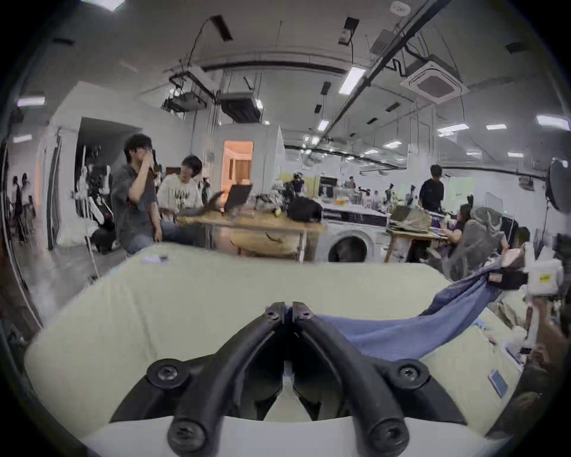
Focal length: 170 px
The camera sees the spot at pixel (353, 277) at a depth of 2.6ft.
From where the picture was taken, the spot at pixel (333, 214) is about 4.2ft away.
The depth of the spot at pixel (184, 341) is 1.0ft.
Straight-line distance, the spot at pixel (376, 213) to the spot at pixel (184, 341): 4.9ft.
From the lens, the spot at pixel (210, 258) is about 2.4ft away.
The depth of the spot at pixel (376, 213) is 4.3ft.
